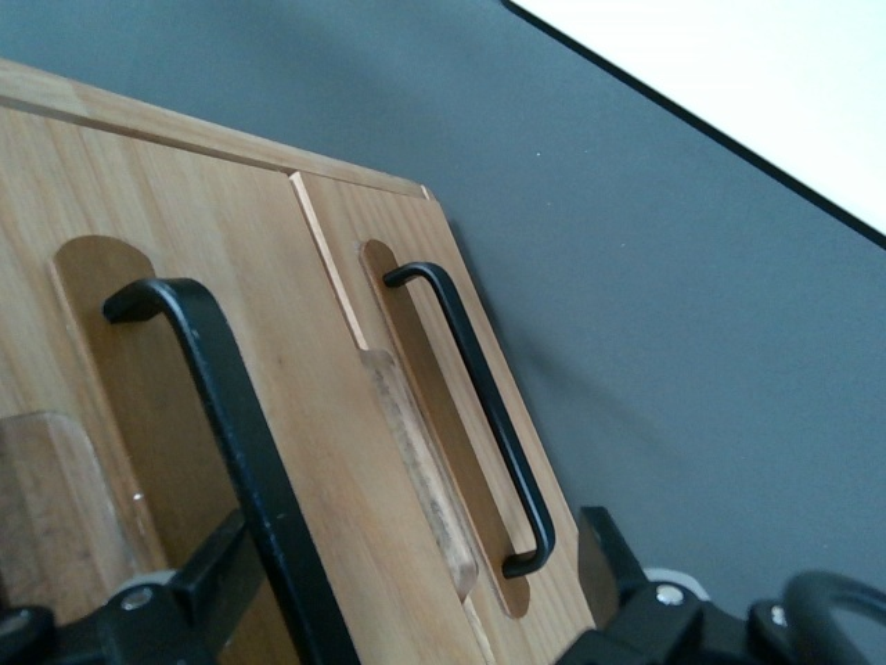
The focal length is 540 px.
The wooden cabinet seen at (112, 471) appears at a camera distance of 14cm.
